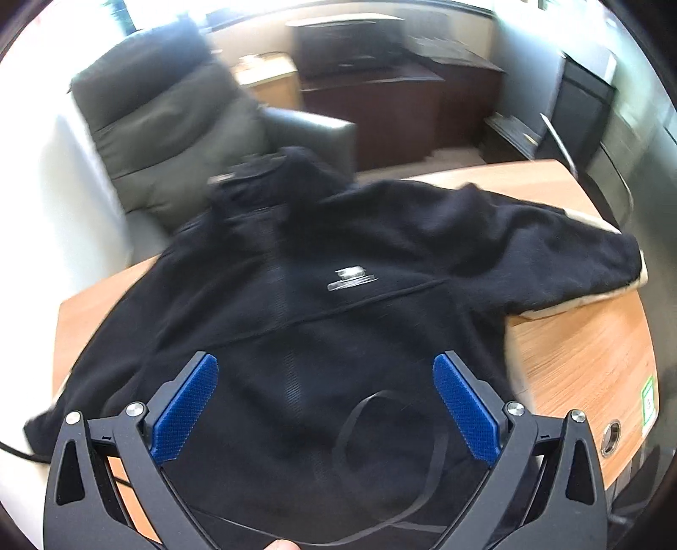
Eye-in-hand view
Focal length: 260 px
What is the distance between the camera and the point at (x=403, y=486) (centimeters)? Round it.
22
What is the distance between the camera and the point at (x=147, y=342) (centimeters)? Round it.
31
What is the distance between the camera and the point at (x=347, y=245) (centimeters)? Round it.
33
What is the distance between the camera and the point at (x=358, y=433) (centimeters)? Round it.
26
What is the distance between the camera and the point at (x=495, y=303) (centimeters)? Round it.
27
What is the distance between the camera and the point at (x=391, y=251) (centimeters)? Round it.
32
